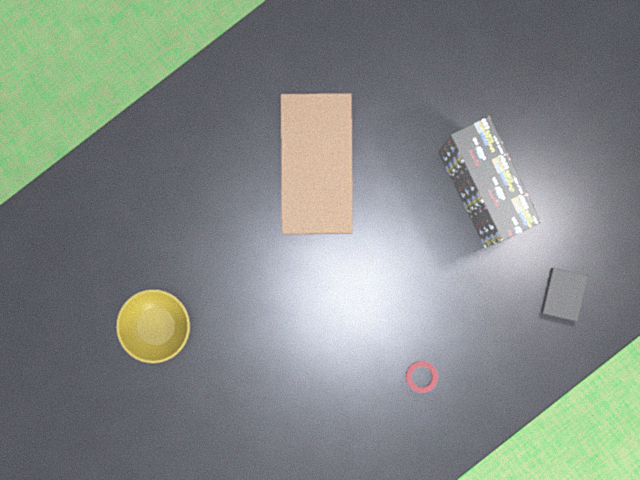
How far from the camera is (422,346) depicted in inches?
82.78

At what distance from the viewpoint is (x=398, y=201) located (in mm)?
2114

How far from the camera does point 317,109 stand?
2090 mm

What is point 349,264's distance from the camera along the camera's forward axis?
210.9 centimetres

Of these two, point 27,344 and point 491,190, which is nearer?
point 491,190

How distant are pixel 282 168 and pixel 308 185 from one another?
0.155 ft

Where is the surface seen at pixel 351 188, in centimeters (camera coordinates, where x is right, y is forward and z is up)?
(4.8, 208.4, 7.8)

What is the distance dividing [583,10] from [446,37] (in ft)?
0.709

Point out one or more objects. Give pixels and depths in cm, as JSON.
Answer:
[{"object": "bowl", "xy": [153, 326], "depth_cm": 210.1}, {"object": "block", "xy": [564, 294], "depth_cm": 207.9}]

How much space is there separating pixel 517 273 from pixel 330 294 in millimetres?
288

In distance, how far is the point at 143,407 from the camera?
2099 mm

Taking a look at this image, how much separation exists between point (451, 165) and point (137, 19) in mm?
1164

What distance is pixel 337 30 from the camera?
6.979ft

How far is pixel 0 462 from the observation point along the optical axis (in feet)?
6.873

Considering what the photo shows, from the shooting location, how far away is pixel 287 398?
2099mm

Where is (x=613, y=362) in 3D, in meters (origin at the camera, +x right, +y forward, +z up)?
(0.626, 2.938, -0.261)

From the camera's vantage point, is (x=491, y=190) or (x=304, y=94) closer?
(x=491, y=190)
